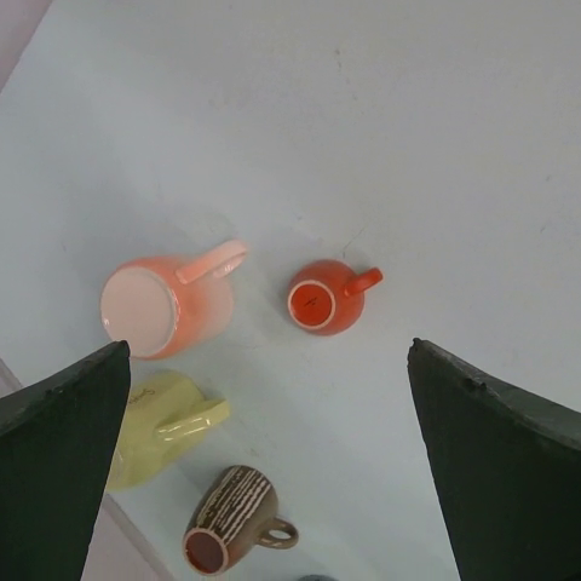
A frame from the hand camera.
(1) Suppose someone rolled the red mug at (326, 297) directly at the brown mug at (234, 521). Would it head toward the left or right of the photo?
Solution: Left.
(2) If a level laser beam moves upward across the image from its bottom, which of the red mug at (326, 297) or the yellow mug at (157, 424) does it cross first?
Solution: The yellow mug.
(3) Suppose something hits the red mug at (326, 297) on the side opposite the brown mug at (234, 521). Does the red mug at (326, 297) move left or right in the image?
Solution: Left.
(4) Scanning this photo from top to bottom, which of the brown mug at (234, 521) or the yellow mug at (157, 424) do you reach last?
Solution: The brown mug.
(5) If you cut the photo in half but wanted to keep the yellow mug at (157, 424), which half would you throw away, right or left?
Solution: Right.
